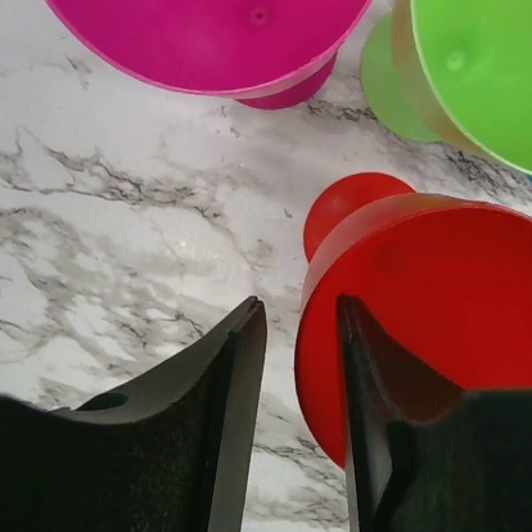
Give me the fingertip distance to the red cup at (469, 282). approximately 5.6 cm
